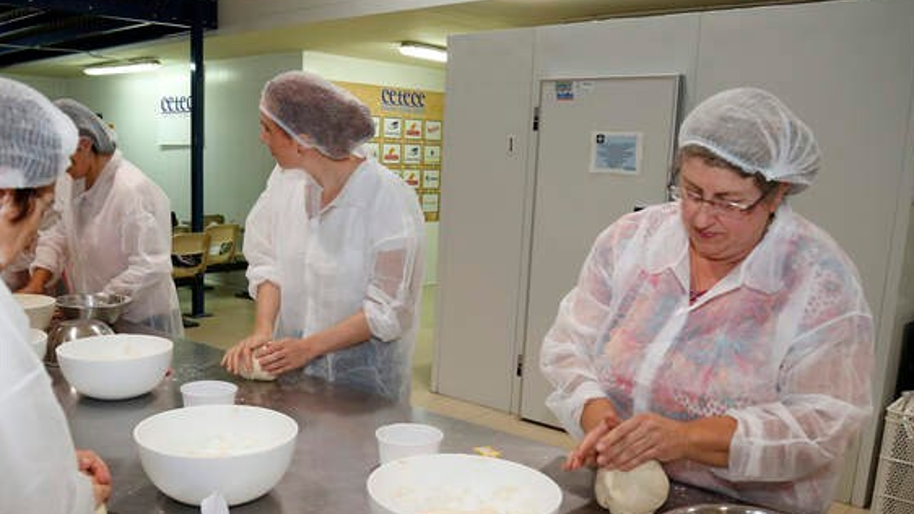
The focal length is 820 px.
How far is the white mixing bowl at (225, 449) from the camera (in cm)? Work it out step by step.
Opposite edges: (134, 443), (296, 443)
Actual size ≈ 28.8 cm
Size in the image = 296 - 134 = 162 px
Depth = focal length × actual size / size in the image = 820 × 28.8 / 162 = 145.8 cm
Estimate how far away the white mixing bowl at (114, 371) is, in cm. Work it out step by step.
Opposite edges: (55, 356), (173, 356)
Actual size ≈ 29.0 cm
Size in the image = 173 - 55 = 118 px
Depth = focal length × actual size / size in the image = 820 × 29.0 / 118 = 201.5 cm
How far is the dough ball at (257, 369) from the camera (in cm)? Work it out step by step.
Opposite edges: (248, 361), (273, 380)
Actual size ≈ 8.5 cm
Size in the image = √((273 - 248)² + (380 - 361)²) = 31 px
Depth = focal length × actual size / size in the image = 820 × 8.5 / 31 = 224.8 cm
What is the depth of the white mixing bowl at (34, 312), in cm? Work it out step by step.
Opposite edges: (15, 299), (55, 299)
Actual size ≈ 12.9 cm
Size in the image = 55 - 15 = 40 px
Depth = focal length × actual size / size in the image = 820 × 12.9 / 40 = 264.4 cm
